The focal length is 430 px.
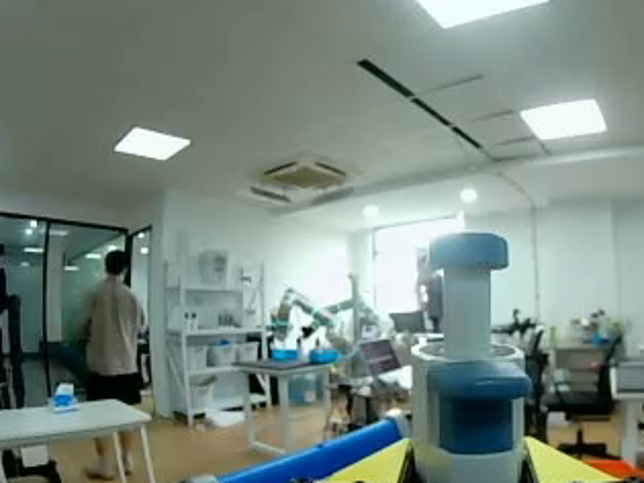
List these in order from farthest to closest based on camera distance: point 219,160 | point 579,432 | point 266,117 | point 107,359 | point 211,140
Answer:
1. point 219,160
2. point 211,140
3. point 266,117
4. point 107,359
5. point 579,432

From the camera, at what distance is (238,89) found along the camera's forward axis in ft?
9.476

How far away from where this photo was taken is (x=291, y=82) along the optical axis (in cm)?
282.4

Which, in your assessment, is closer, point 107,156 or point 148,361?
point 107,156

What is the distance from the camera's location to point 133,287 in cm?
576.8

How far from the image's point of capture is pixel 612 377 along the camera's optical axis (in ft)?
5.907

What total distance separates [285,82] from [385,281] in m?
4.131

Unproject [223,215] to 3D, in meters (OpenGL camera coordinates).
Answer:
(-1.259, 0.329, -5.421)

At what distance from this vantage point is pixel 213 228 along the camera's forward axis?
5.280m

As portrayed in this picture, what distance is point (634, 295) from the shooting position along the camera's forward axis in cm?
412.9

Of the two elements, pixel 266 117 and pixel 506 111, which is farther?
pixel 266 117

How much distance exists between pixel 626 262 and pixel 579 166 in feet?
5.287

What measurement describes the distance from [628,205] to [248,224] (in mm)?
4833

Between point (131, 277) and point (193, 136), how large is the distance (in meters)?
3.016

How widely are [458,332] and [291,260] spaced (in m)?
5.944

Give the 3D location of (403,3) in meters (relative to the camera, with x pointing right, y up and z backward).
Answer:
(0.327, 1.229, -1.977)

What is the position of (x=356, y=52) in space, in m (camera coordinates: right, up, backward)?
(0.143, 1.135, -2.456)

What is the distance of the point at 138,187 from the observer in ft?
16.272

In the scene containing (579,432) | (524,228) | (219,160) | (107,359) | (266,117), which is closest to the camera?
(579,432)

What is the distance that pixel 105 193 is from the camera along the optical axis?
5.089 meters

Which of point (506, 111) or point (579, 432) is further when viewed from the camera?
point (506, 111)

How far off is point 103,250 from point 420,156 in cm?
441.2

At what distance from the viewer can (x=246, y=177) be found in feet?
15.549
